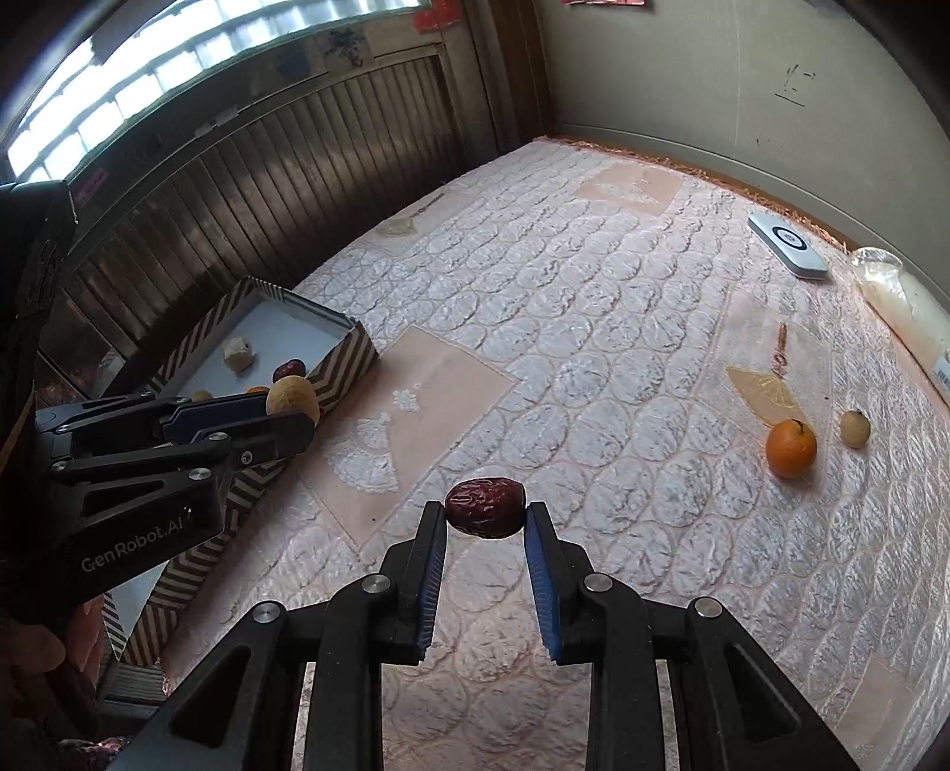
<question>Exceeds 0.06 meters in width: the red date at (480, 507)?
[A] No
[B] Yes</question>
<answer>A</answer>
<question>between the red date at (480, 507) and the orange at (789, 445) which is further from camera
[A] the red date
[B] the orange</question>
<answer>B</answer>
